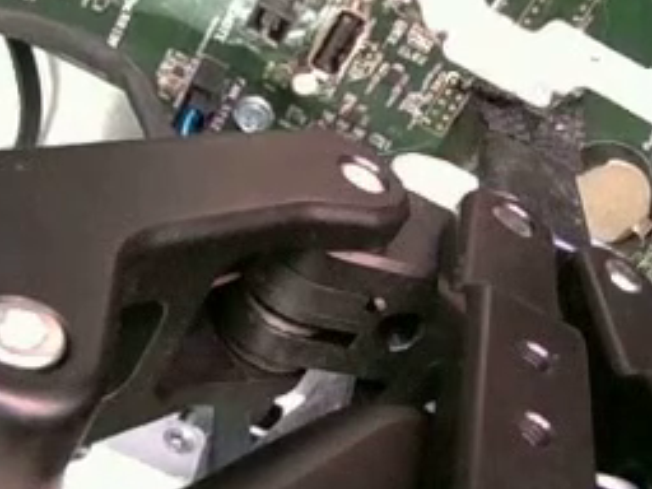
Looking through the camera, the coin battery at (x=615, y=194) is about 20.4 cm away.
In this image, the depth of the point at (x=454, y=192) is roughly 14.2 cm.
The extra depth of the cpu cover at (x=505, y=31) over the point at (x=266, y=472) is 11.5 cm.
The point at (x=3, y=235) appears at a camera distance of 8.1 cm.
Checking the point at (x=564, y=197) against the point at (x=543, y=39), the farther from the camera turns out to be the point at (x=543, y=39).
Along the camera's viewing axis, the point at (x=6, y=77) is 22.2 cm out.
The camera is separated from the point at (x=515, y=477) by 7.5 cm.
